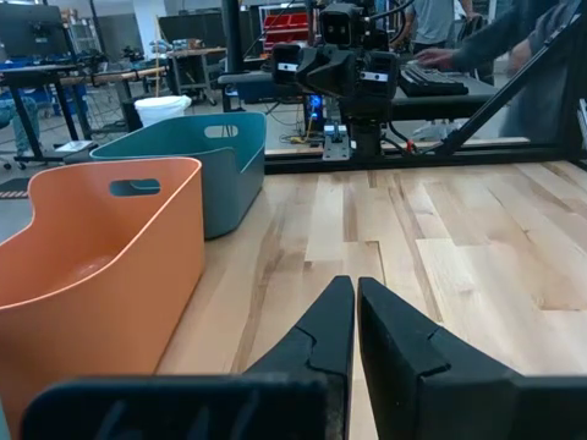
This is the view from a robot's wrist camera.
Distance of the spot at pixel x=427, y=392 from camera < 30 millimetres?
No
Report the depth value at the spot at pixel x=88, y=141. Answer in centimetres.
The spot at pixel x=88, y=141 sits about 445.7 centimetres away.
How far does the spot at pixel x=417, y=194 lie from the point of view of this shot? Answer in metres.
Close to 0.602 metres.
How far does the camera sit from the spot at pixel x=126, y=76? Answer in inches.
I'd say 177.4 inches.
